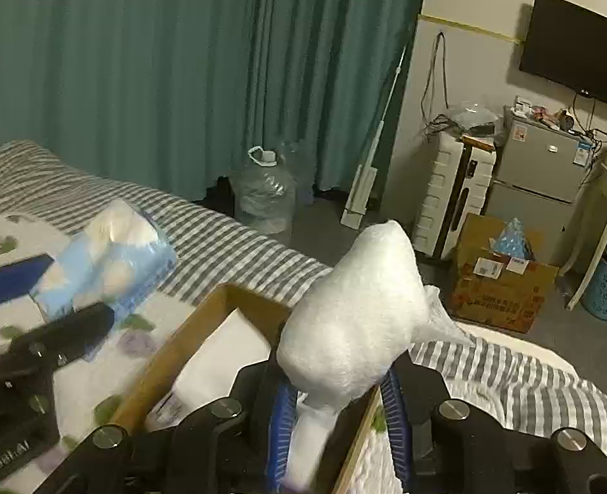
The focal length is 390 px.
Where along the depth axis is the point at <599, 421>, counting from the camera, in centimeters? Around 29.2 cm
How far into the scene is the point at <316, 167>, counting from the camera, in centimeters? Around 229.1 cm
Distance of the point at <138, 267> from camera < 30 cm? Yes
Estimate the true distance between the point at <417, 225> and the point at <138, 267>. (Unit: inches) Around 69.1 in
